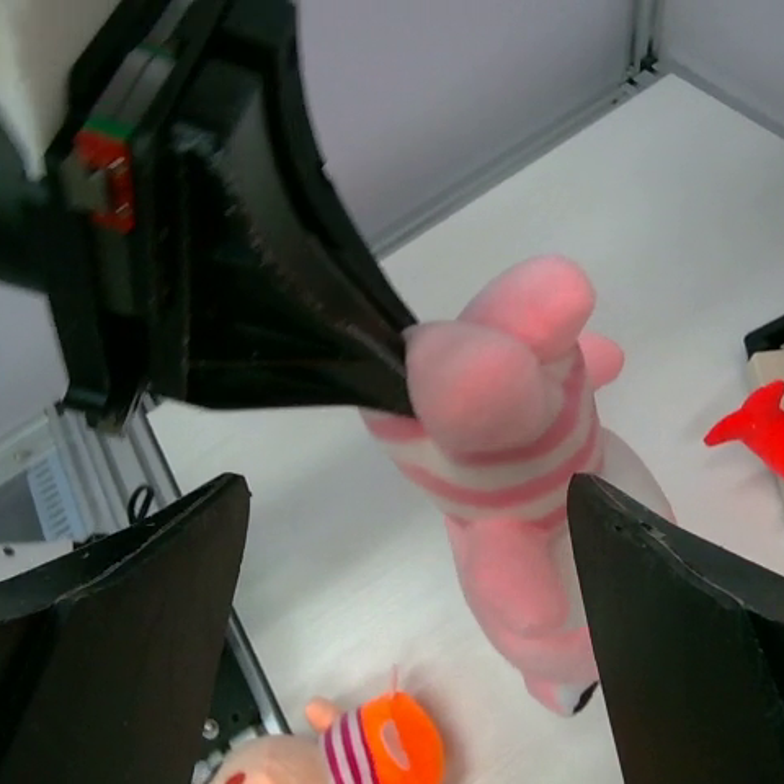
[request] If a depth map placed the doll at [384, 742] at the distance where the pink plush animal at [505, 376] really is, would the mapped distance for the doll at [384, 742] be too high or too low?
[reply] Too low
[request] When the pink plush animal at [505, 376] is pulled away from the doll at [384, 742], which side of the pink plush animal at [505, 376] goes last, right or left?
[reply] Left
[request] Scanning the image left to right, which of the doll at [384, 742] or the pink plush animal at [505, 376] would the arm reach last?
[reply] The pink plush animal
